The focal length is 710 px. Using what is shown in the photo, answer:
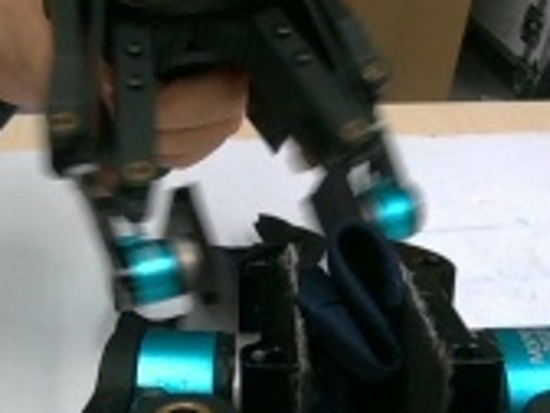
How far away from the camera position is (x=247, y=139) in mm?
568

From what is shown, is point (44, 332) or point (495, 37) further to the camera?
point (495, 37)

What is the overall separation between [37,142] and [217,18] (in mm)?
368

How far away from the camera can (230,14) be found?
20.9 cm

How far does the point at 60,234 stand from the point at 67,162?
0.285 m

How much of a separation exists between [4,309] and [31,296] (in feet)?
0.055

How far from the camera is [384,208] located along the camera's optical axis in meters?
0.188

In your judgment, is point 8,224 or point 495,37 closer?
point 8,224

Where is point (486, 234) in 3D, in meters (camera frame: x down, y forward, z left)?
(0.019, 0.477, -0.140)

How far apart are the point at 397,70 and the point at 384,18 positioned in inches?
6.30

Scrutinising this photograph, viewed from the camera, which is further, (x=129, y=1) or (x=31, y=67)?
(x=31, y=67)

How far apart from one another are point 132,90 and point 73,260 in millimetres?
260

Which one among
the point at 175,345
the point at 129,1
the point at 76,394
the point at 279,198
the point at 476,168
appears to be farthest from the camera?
the point at 476,168

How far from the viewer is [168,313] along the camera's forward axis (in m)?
0.165

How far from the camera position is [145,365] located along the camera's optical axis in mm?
83

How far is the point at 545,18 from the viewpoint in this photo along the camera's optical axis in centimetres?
207.0

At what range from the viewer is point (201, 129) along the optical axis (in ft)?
0.802

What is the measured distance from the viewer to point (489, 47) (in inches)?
92.29

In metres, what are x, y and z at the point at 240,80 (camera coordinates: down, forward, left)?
(-0.040, 0.236, 0.011)

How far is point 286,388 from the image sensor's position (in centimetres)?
7.9

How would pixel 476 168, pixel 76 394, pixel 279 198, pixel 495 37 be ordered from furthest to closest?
pixel 495 37 → pixel 476 168 → pixel 279 198 → pixel 76 394

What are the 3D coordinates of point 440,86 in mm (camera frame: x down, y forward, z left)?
(-337, 2088, -471)

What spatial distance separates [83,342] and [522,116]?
1.558ft
